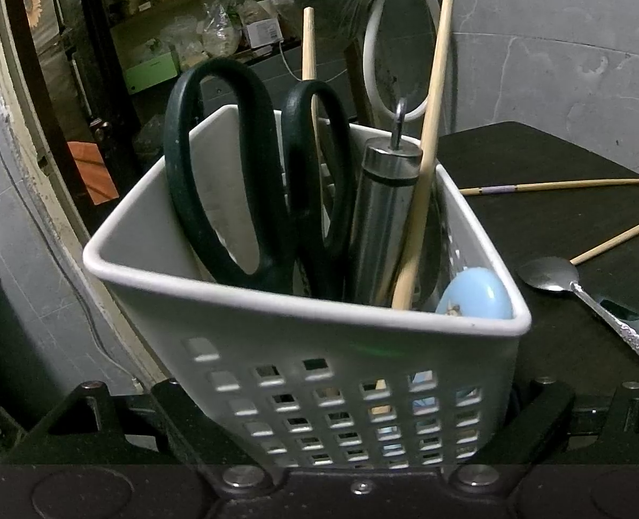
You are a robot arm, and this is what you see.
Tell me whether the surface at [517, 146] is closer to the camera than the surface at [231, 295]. no
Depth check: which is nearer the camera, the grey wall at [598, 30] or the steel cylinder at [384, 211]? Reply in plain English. Of the two, the grey wall at [598, 30] and the steel cylinder at [384, 211], the one nearest the camera is the steel cylinder.
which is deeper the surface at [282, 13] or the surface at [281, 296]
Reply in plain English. As for the surface at [282, 13] and the surface at [281, 296], the farther away is the surface at [282, 13].
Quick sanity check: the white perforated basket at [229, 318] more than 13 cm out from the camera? no
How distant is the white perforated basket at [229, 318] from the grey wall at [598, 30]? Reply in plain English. The straight-line distance between the grey wall at [598, 30] and the white perforated basket at [229, 318] is 51.7 cm.
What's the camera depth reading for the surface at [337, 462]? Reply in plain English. The distance from the camera to the surface at [337, 462] comes out to 10.0 cm.
